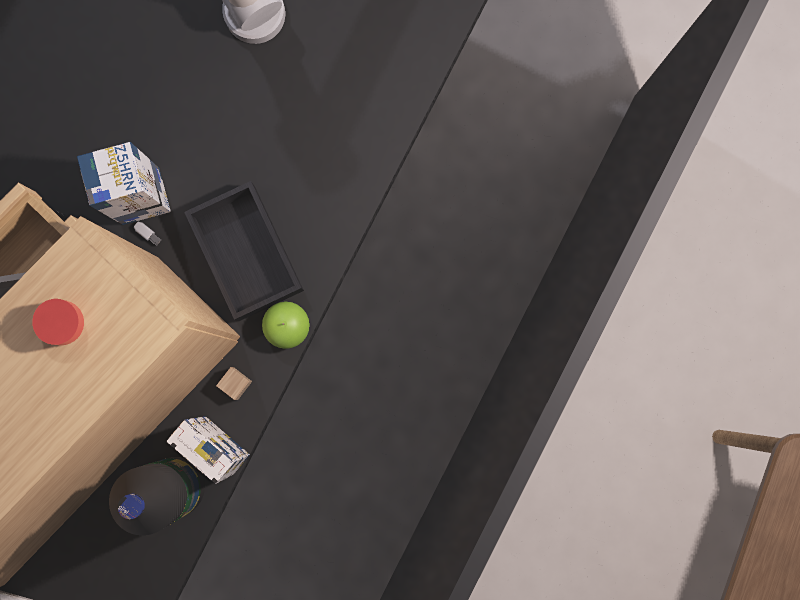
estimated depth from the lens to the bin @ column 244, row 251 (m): 1.88
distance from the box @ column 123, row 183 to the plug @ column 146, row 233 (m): 0.20
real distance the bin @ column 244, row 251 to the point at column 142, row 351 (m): 0.48
